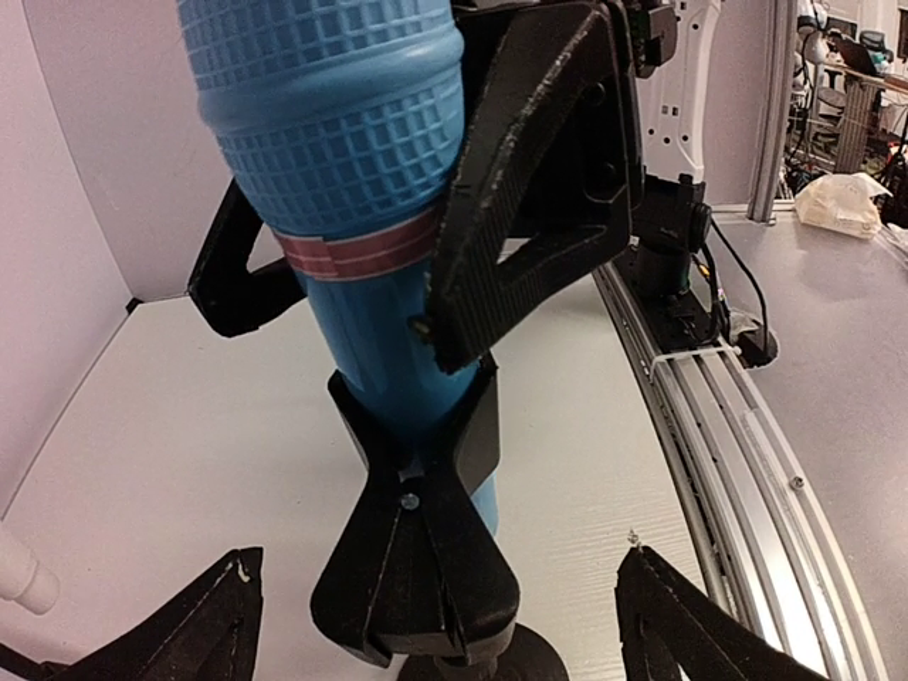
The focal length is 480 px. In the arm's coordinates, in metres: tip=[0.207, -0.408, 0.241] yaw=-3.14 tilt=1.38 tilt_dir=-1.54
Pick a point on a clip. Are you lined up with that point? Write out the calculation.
Clip: at (419, 525)
Going straight down, the gripper lands at: (438, 581)
Gap right in the picture ≈ -0.003 m
Gap up in the picture ≈ 0.008 m
Picture right, in the arm's axes = (cos(yaw), sin(yaw)) = (cos(-3.14), sin(-3.14)) = (-1.000, -0.002)
Picture up, in the arm's axes = (-sin(yaw), cos(yaw)) = (0.002, -1.000)
Move = gap right * picture right + gap up * picture up = -0.003 * (-1.000, -0.002) + 0.008 * (0.002, -1.000) = (0.003, -0.008) m
Target = tip + move = (0.207, -0.408) + (0.003, -0.008) = (0.210, -0.416) m
Length of the move = sqrt(0.003^2 + (-0.008)^2) = 0.009 m
Lined up (within 0.02 m)? 0.009 < 0.02, so yes
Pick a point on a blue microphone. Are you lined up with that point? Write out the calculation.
Blue microphone: at (341, 129)
Going straight down, the gripper lands at: (438, 581)
Gap right in the picture ≈ -0.002 m
Gap up in the picture ≈ 0.023 m
Picture right, in the arm's axes = (cos(yaw), sin(yaw)) = (cos(-3.14), sin(-3.14)) = (-1.000, -0.002)
Picture up, in the arm's axes = (-sin(yaw), cos(yaw)) = (0.002, -1.000)
Move = gap right * picture right + gap up * picture up = -0.002 * (-1.000, -0.002) + 0.023 * (0.002, -1.000) = (0.002, -0.023) m
Target = tip + move = (0.207, -0.408) + (0.002, -0.023) = (0.209, -0.431) m
Length of the move = sqrt(0.002^2 + (-0.023)^2) = 0.023 m
Lined up (within 0.02 m)? 0.023 >= 0.02, so no
